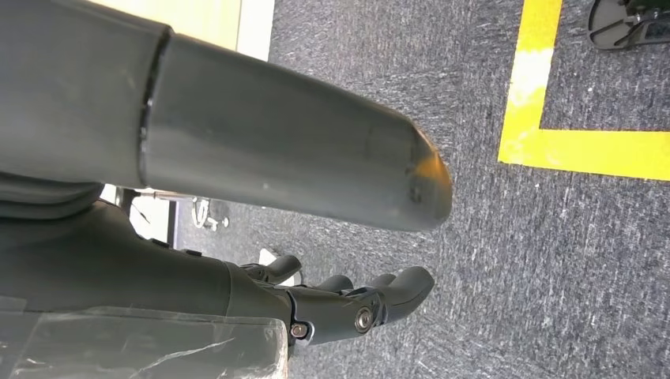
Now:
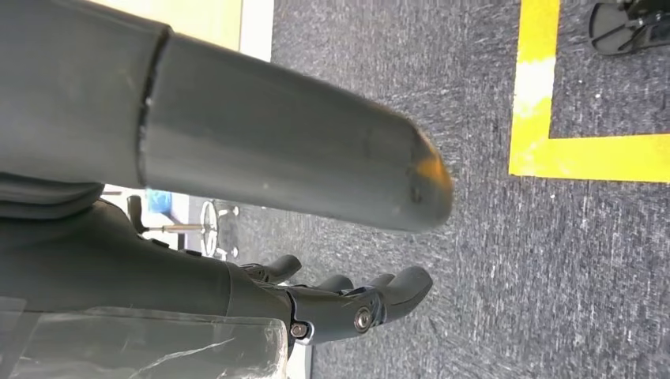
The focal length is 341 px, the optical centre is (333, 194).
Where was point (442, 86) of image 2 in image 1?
[441, 69]
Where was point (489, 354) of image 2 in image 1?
[463, 331]
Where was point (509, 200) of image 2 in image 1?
[495, 186]
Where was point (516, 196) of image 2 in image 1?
[502, 183]
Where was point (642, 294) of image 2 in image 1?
[609, 283]
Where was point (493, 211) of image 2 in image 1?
[479, 196]
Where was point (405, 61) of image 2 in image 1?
[407, 41]
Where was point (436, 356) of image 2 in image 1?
[413, 331]
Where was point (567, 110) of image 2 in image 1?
[560, 101]
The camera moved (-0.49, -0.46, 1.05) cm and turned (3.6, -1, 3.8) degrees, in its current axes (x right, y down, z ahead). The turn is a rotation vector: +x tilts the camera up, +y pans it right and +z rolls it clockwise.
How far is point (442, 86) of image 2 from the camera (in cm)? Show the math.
Match in image 1: (441, 69)
Lens distortion: small
Corrected for the turn = (441, 69) rotated by (-3.6, 1, -3.8) degrees = (437, 85)
Shift in x = 437 - 442 = -5 px, too small to triangulate
Estimated depth ≈ 63.1 cm
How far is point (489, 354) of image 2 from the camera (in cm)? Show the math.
Match in image 1: (463, 331)
Lens distortion: small
Corrected for the turn = (463, 331) rotated by (-3.6, 1, -3.8) degrees = (483, 348)
Shift in x = 483 - 489 = -6 px, too small to triangulate
Estimated depth ≈ 57.4 cm
